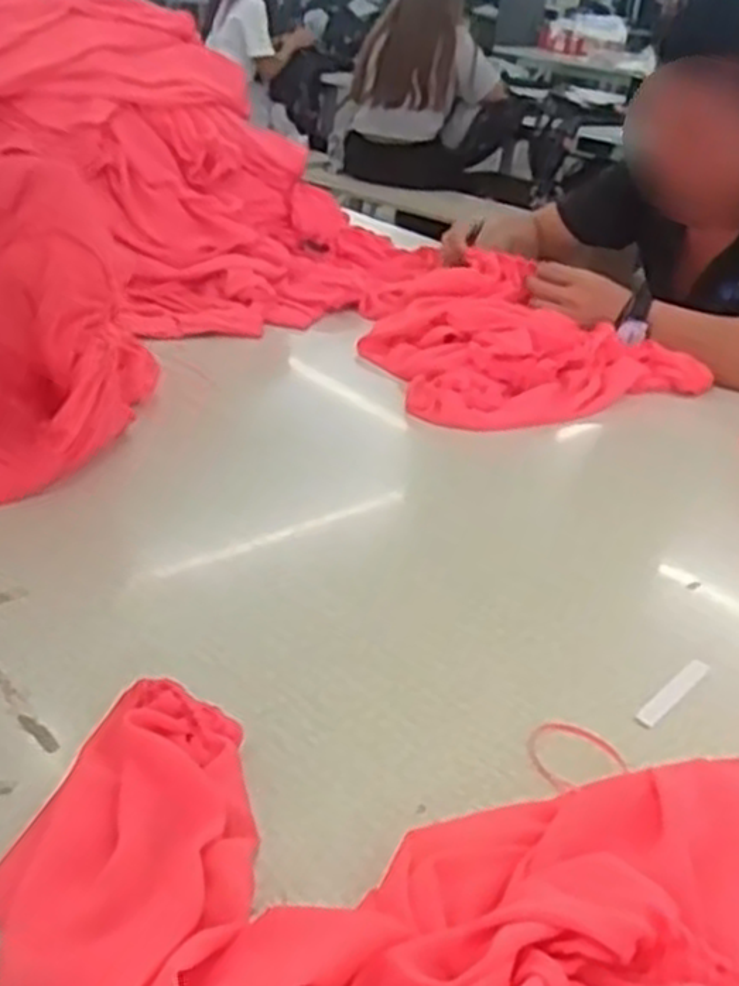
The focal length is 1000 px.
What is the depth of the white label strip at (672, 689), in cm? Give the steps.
Opposite edges: (640, 724), (703, 662)
Actual size ≈ 6.1 cm
Size in pixels = √((703 − 640)² + (724 − 662)²) = 88 px
Distance = focal length × actual size ÷ size in pixels = 1000 × 6.1 ÷ 88 = 69.3 cm
